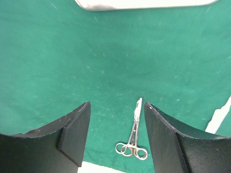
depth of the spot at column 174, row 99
26.4 centimetres
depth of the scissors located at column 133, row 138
30.0 centimetres
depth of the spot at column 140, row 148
30.3 centimetres
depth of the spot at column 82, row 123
11.7 centimetres
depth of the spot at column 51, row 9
26.3 centimetres
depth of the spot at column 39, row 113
33.5 centimetres
